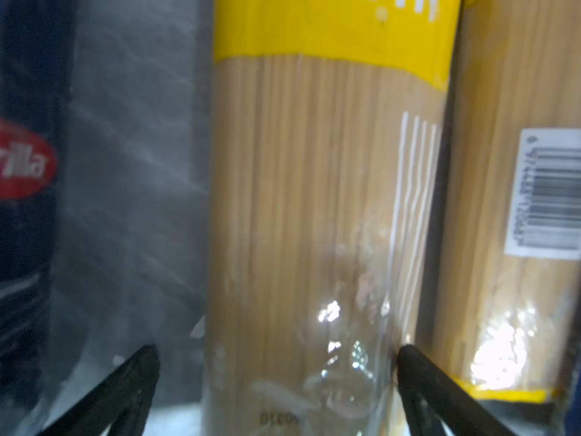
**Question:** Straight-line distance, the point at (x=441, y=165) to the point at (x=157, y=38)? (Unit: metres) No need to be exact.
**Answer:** 0.11

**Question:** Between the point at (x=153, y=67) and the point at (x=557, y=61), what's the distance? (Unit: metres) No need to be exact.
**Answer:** 0.13

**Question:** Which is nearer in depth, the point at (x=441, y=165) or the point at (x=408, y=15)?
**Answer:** point at (x=408, y=15)

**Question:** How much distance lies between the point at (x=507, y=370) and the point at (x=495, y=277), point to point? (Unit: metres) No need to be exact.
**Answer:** 0.03

